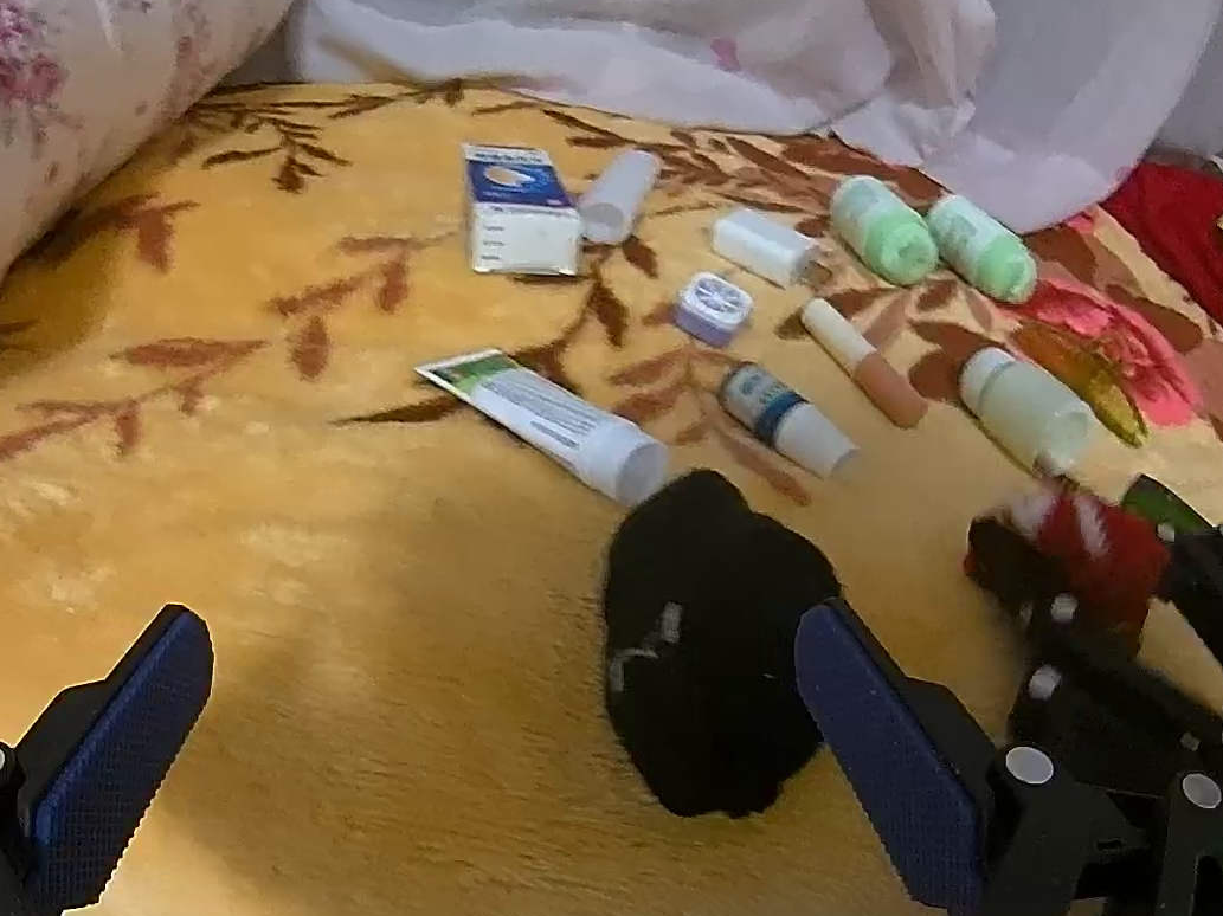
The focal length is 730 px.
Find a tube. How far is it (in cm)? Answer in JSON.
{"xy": [547, 426], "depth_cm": 23.5}
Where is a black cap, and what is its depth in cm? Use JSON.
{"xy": [708, 650], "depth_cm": 12.5}
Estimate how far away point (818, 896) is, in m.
0.126
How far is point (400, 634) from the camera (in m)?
0.174
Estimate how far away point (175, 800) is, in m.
0.134
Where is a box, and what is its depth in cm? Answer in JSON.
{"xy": [515, 225], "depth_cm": 33.7}
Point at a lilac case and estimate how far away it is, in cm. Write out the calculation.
Position in the image: (712, 305)
Endpoints: (681, 291), (742, 327)
Size in pixels = √((742 − 681)² + (327 − 291)²) = 71 px
True size ≈ 3.3 cm
Depth = focal length × true size / size in pixels = 730 × 3.3 / 71 = 33.9 cm
